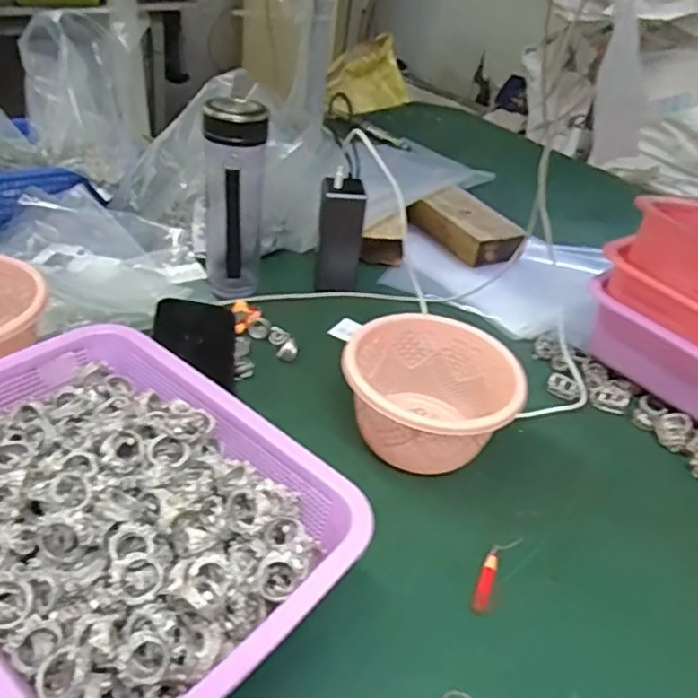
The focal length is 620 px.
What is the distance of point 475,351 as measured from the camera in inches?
22.92

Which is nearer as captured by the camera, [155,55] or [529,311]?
[529,311]

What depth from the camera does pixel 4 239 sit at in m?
0.756

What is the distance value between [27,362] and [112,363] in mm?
66

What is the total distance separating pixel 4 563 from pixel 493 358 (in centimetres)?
41.3

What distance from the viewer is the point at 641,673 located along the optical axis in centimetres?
43.1

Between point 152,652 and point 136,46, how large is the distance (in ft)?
2.638

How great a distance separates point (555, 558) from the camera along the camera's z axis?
490mm

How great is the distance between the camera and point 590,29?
5.595 feet

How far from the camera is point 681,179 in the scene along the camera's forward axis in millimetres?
1762

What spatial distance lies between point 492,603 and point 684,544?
0.627 ft

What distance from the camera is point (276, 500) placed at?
16.23 inches

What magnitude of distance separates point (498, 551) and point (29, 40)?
0.886m

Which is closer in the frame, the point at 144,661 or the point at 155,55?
the point at 144,661

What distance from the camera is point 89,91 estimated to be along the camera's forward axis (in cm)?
86.4

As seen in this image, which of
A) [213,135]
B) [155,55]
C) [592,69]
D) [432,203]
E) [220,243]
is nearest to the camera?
[213,135]

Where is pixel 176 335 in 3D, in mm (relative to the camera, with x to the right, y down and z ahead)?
(-223, -17, 798)

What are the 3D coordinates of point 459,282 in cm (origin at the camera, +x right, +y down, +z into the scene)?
(14.9, -9.0, 84.2)

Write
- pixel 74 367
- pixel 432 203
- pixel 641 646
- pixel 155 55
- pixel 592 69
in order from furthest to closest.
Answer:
pixel 155 55
pixel 592 69
pixel 432 203
pixel 74 367
pixel 641 646

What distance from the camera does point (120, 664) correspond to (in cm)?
31.7

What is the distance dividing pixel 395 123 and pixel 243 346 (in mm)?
835

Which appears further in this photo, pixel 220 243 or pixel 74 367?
pixel 220 243

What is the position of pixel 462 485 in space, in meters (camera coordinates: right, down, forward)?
(0.098, 0.118, 0.544)
